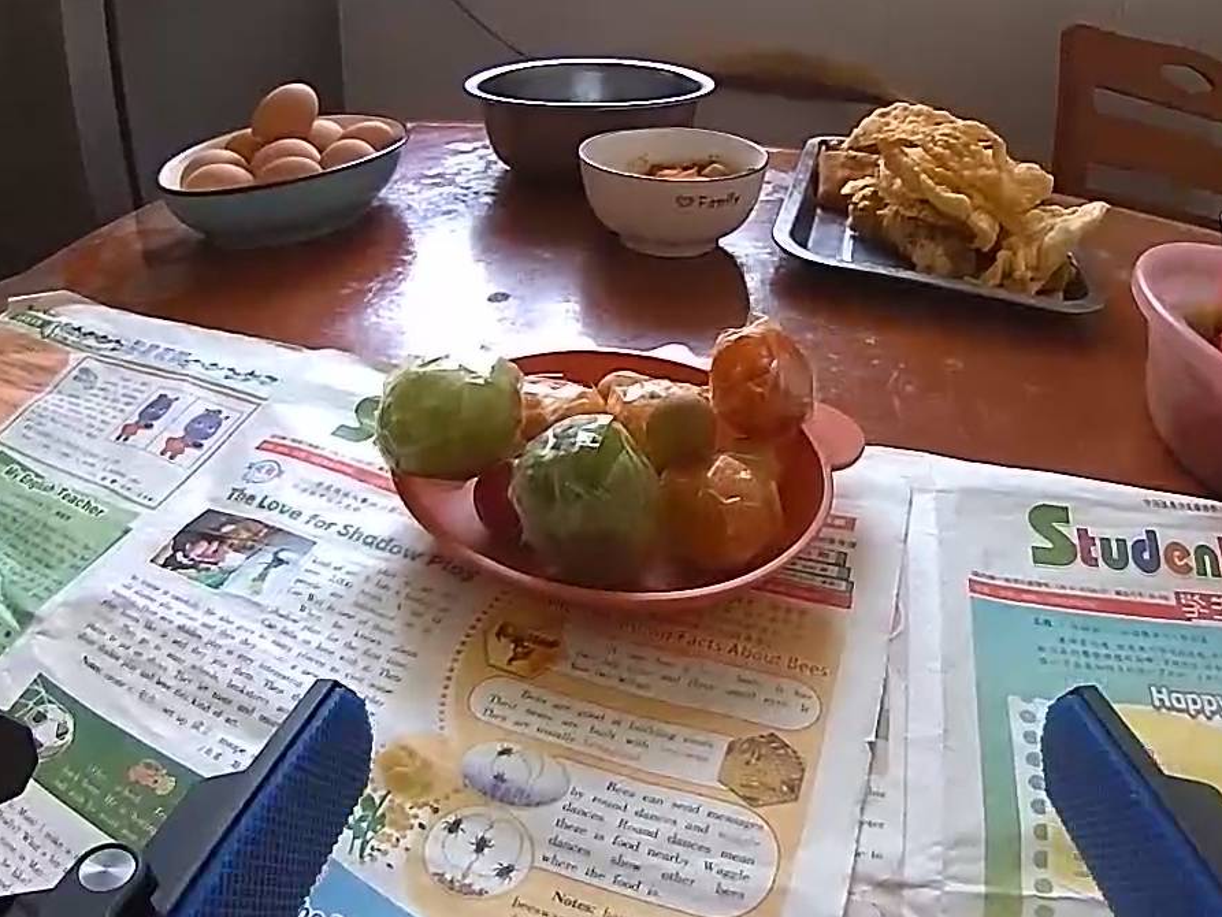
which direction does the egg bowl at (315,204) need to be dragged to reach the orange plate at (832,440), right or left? Right.
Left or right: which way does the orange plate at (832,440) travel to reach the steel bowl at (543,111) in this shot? Left.
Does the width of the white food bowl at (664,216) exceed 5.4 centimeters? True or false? True.
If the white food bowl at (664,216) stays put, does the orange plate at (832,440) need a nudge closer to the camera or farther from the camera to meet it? Farther.
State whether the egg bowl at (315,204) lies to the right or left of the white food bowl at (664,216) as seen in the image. Left.
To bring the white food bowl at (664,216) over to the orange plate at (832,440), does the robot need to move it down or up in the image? Down.
